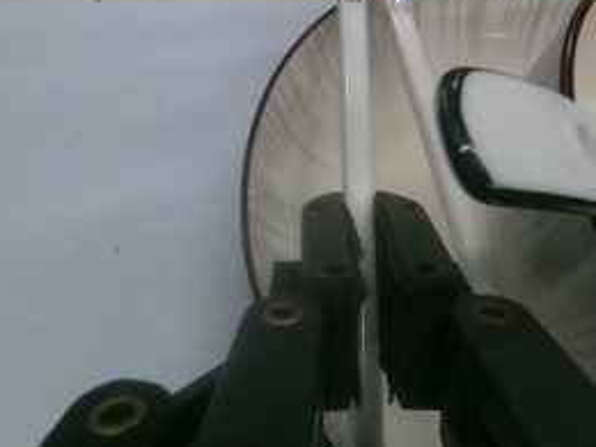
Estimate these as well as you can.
Of the white chopstick located at (354, 67) and the point at (585, 404), the more distant from the viewpoint is the white chopstick located at (354, 67).
The z-distance from the camera to the point at (280, 404) is 5.4 centimeters.
Of the point at (567, 333) and the point at (120, 374), the lower depth value goes to the point at (567, 333).
The point at (173, 296) sits 13.1 centimeters from the camera.
Out of the point at (285, 218) and the point at (296, 409), the one further from the camera is the point at (285, 218).
